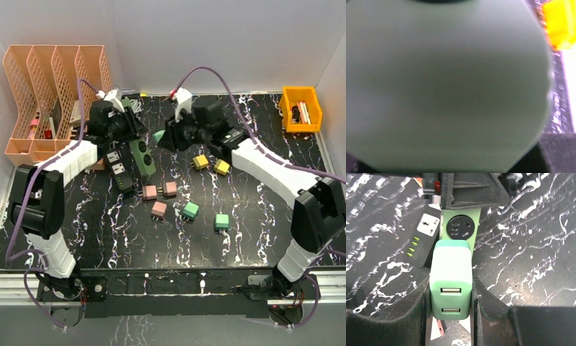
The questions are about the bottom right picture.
1. How do the black strip at pixel 424,241 and the plug at pixel 450,277 compare, which is closer to the camera?
The plug.
2. I'd like the distance from the camera to pixel 413,205.
16.9 in.
3. Say the depth of pixel 563,286.
12.3 in.
4. Pixel 402,239 or pixel 486,277: which one is nearer the camera?
Pixel 486,277.
5. So how far away from us is pixel 369,217 in this picture?
17.9 in.
